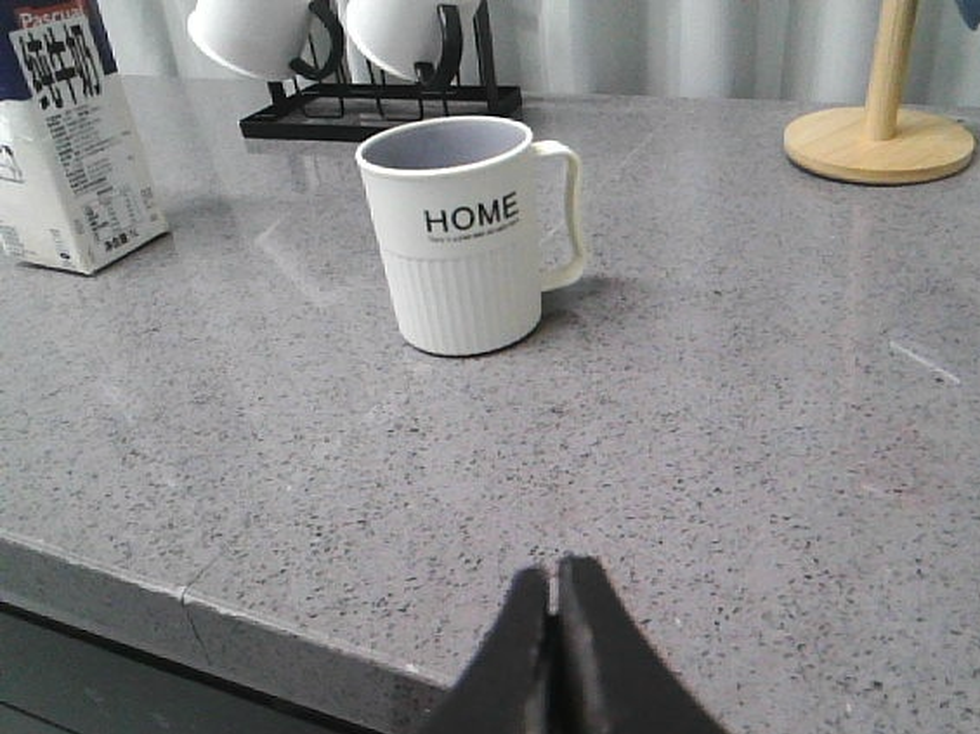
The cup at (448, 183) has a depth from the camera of 367 millimeters.
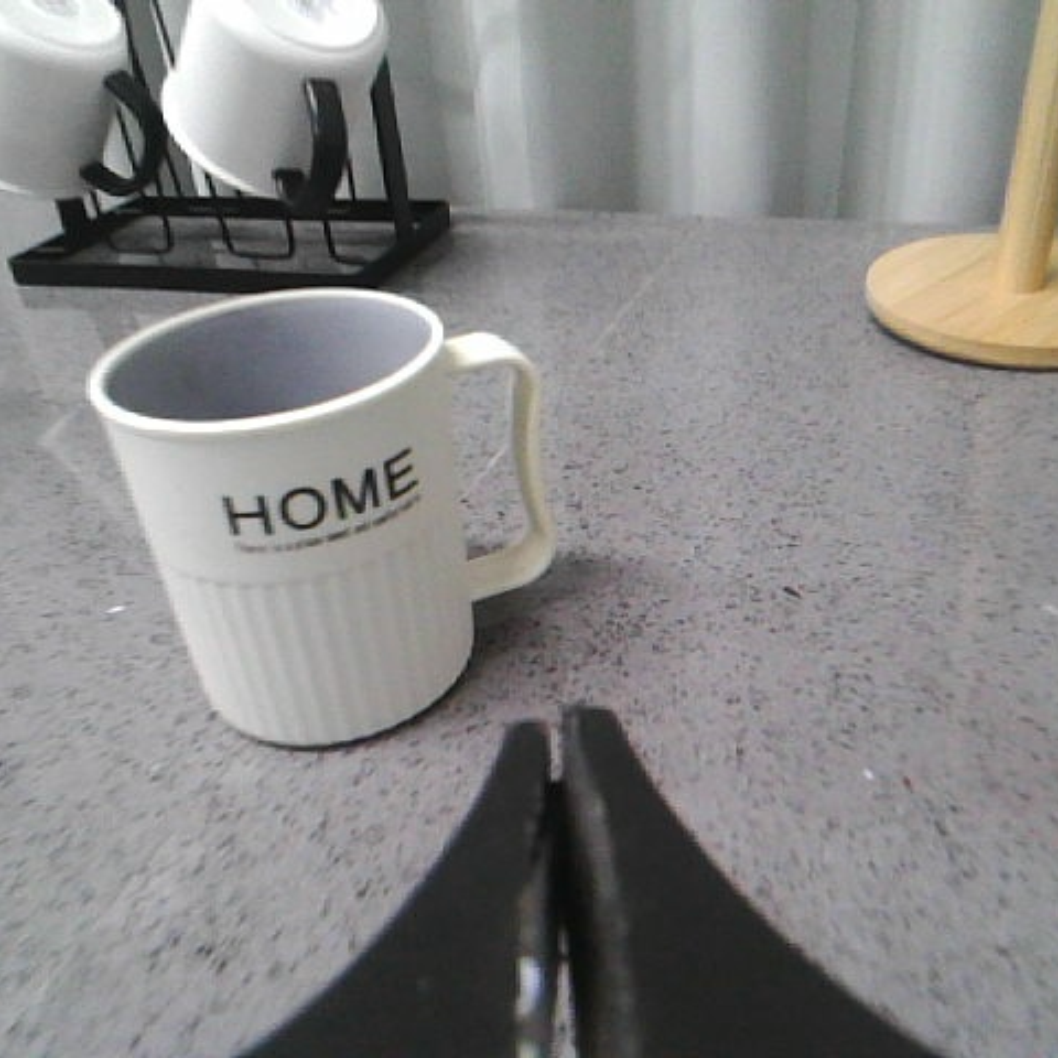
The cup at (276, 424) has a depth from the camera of 222 millimeters.
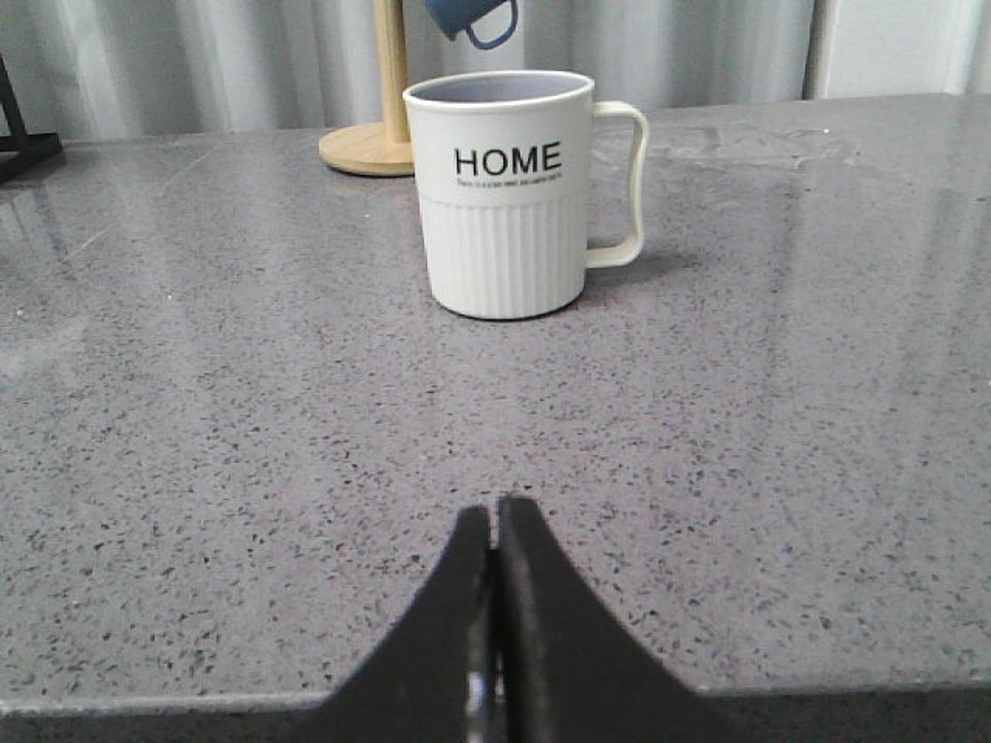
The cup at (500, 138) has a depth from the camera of 307 millimeters.
